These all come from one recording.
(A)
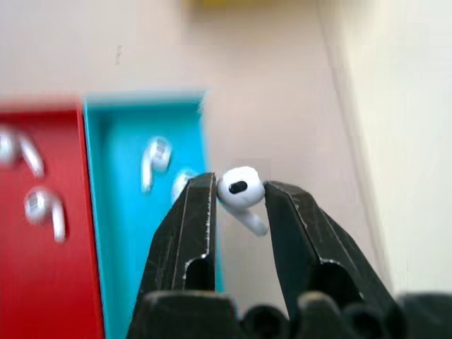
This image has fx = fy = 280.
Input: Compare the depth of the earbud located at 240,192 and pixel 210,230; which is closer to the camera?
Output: pixel 210,230
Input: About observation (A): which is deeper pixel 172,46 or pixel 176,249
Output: pixel 172,46
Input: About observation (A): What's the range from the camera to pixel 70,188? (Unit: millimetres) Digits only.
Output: 165
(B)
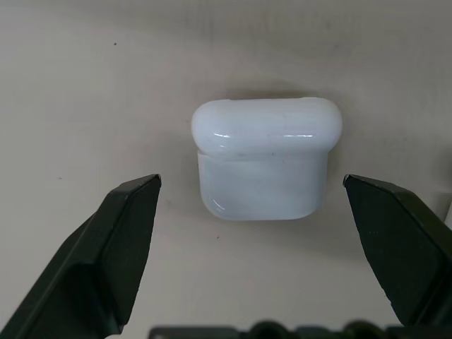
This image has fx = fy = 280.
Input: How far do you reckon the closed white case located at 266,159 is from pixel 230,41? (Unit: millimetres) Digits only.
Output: 47
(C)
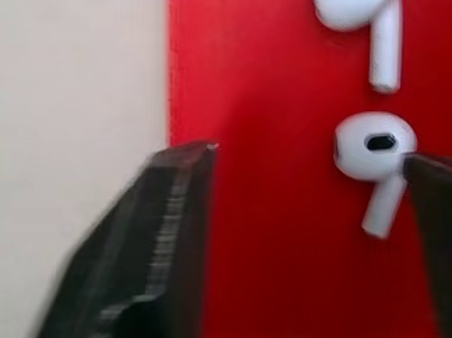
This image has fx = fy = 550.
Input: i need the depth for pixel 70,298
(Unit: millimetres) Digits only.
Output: 66
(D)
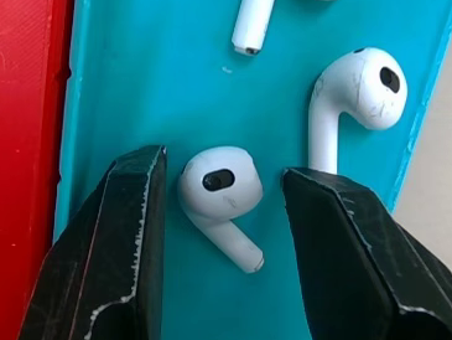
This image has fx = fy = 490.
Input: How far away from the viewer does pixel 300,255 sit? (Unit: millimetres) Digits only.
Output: 91
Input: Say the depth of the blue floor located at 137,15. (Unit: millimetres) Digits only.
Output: 91
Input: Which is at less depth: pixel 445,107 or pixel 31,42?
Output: pixel 31,42
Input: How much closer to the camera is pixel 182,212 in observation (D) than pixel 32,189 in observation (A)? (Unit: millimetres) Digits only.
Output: 57
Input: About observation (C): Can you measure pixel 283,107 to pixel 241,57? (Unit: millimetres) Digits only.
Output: 15
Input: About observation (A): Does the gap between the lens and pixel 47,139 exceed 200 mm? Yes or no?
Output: No
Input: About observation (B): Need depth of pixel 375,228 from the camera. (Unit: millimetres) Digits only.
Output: 83
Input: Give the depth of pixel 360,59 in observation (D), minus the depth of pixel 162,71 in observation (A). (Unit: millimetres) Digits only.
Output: -92
